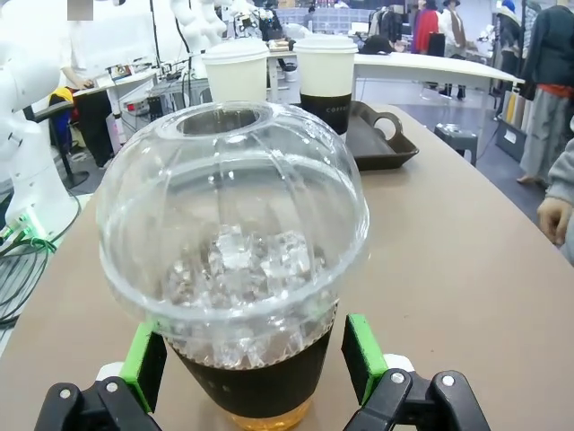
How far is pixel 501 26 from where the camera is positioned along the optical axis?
2868 millimetres

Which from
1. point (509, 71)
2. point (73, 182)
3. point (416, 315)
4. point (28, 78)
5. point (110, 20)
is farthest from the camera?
point (509, 71)

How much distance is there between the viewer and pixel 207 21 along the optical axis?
6.862 ft

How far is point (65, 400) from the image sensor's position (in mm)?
68

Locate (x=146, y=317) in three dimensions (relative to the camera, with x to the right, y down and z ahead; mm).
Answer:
(-37, 25, 78)

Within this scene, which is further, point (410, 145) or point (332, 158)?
point (410, 145)

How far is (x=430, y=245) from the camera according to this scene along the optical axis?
30.9cm

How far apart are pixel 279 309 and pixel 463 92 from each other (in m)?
5.49

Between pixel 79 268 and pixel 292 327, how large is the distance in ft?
1.04

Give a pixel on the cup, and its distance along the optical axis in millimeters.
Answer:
(233, 225), 77 millimeters

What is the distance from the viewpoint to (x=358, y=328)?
11.1cm

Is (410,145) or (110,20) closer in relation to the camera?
(410,145)

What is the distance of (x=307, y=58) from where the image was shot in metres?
0.39

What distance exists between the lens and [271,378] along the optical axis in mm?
108

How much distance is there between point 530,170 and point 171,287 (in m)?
2.88

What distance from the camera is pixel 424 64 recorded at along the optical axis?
1.56m

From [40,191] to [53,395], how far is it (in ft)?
2.17

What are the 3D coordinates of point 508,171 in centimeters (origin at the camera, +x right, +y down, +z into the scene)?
(194.9, -45.3, 237.2)
